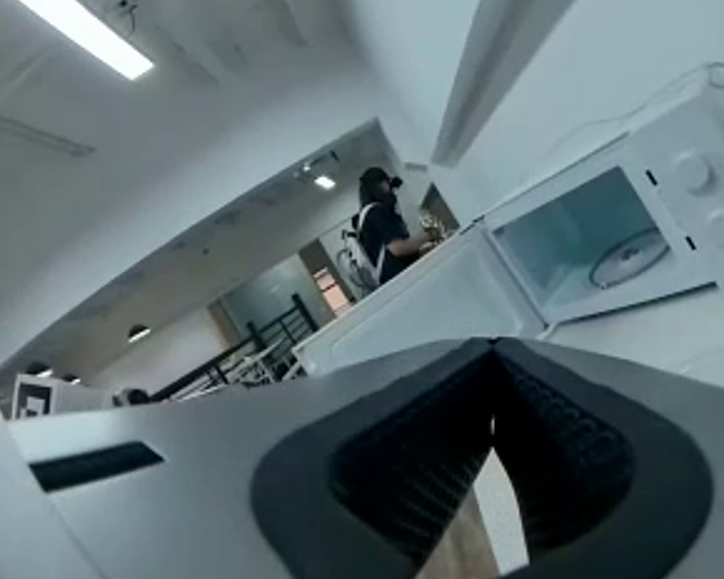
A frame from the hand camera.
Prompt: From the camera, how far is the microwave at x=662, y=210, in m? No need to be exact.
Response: 0.37 m or so.

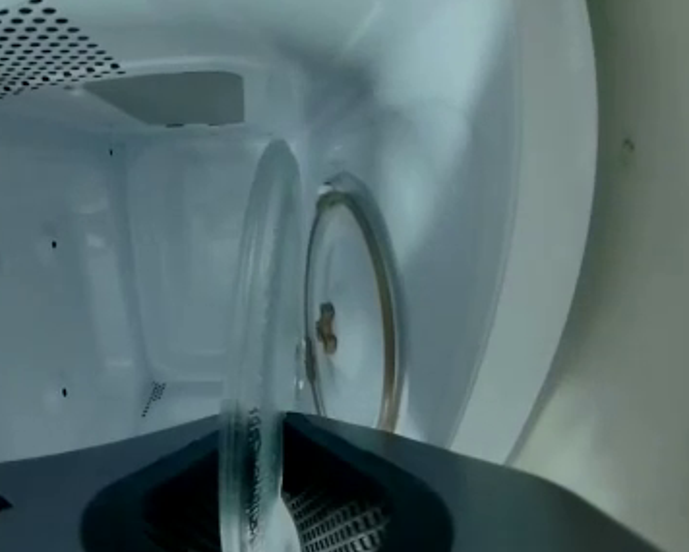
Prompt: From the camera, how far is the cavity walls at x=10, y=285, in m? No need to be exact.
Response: 0.11 m or so.

